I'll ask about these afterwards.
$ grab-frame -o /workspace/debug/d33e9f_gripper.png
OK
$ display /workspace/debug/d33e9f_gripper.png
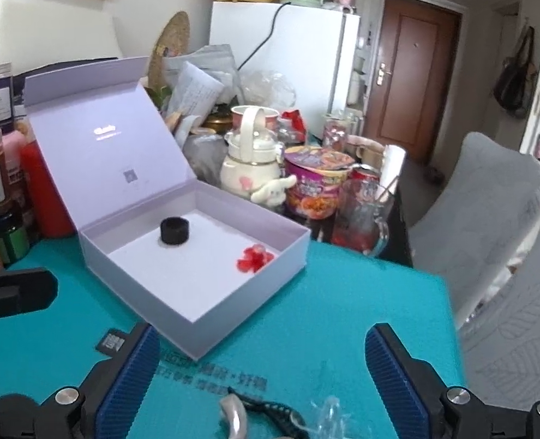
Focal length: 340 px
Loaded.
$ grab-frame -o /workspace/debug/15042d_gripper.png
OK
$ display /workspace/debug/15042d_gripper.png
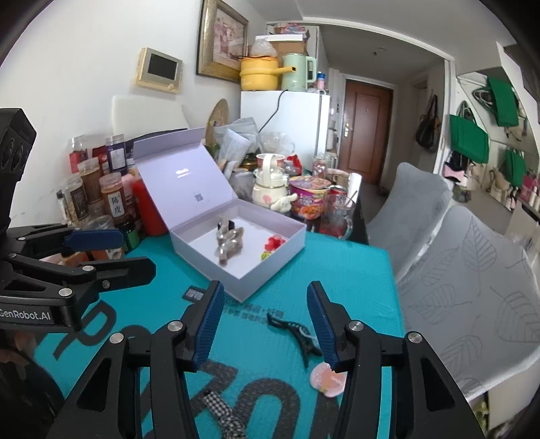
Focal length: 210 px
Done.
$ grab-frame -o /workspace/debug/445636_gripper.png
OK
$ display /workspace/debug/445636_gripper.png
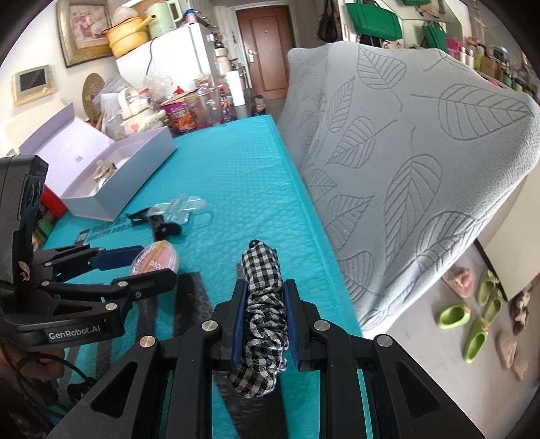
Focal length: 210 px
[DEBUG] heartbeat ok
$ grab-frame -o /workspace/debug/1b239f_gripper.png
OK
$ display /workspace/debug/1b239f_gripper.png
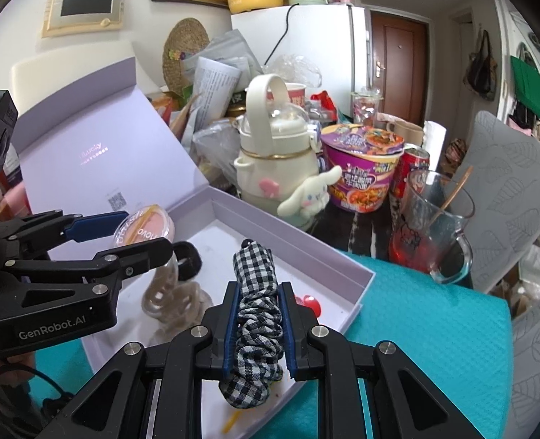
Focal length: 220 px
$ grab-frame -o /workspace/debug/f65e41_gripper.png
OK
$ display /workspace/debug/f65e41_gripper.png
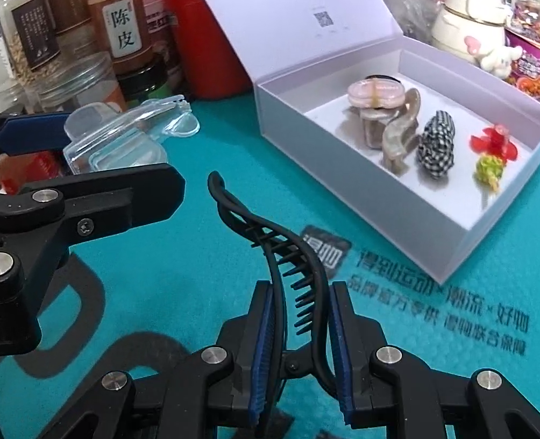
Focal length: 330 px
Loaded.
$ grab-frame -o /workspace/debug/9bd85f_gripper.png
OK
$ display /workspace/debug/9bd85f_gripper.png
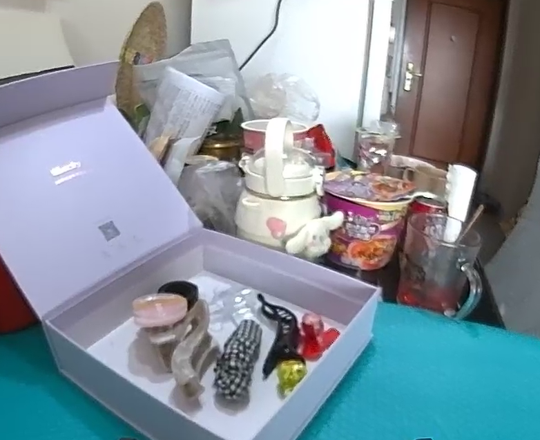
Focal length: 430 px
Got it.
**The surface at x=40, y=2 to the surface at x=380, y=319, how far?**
About 75.0 cm.

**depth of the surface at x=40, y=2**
About 61.3 cm.

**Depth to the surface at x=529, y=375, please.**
About 34.4 cm.

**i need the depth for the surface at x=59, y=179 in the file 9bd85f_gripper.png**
About 40.7 cm.

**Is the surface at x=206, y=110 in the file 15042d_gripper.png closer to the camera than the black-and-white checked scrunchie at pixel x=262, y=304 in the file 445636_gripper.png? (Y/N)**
N.

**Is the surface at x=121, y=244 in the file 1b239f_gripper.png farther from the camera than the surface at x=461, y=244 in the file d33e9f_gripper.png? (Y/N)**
N.

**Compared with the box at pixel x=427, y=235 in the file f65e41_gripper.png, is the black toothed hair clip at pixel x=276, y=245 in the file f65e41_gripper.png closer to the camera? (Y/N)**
Y.

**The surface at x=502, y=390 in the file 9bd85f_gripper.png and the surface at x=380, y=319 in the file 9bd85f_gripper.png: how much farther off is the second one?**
About 10.0 cm.

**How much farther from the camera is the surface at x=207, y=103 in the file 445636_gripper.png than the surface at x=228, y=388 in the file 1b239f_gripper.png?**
31.2 cm.

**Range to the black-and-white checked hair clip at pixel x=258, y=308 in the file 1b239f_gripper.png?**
About 9.7 cm.

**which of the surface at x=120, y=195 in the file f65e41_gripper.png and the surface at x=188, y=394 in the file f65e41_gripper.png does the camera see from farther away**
The surface at x=120, y=195 in the file f65e41_gripper.png.

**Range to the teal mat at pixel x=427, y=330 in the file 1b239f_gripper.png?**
About 15.9 cm.

